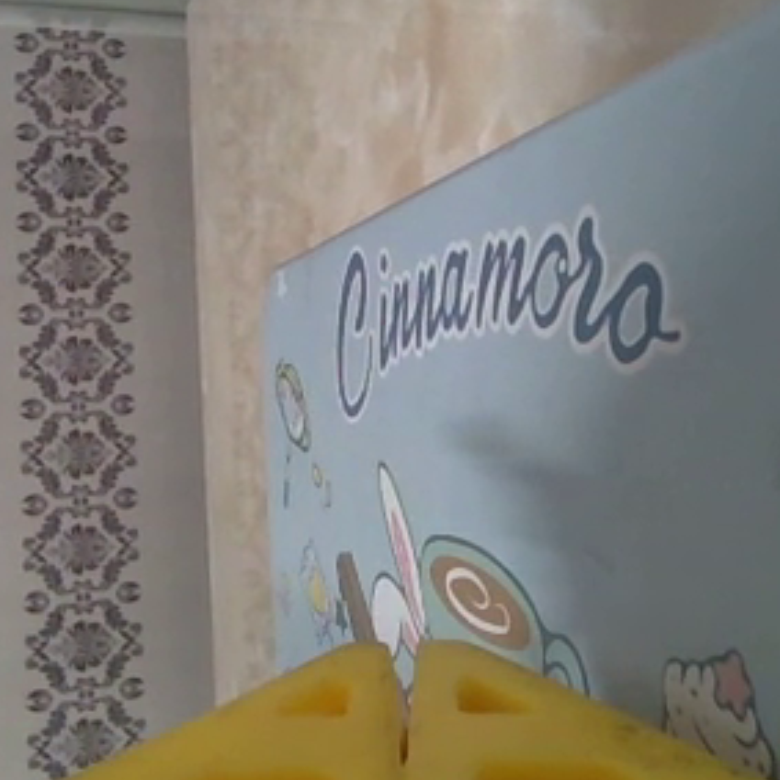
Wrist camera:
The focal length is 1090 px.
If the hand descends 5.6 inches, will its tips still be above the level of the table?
Nope.

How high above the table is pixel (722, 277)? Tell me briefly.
It's 2.8 inches up.

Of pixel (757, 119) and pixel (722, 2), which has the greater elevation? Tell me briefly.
It's pixel (757, 119).

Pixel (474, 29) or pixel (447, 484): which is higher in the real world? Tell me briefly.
It's pixel (447, 484).

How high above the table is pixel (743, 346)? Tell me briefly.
It's 2.8 inches up.

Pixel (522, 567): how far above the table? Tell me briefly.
It's 2.9 inches up.

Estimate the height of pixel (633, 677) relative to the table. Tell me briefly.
It's 2.9 inches up.

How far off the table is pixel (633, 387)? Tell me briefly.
It's 2.9 inches up.

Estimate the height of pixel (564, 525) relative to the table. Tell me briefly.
It's 2.9 inches up.

